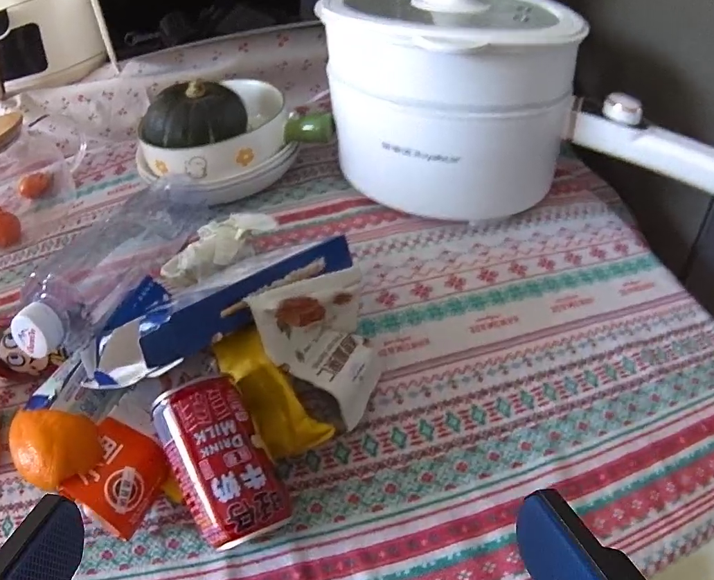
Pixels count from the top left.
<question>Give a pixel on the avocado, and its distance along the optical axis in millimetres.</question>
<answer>No avocado visible.</answer>
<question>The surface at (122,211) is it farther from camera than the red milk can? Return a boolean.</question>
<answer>True</answer>
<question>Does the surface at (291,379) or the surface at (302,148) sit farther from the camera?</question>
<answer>surface at (302,148)</answer>
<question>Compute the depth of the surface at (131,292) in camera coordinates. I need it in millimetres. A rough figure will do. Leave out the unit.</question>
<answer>312</answer>
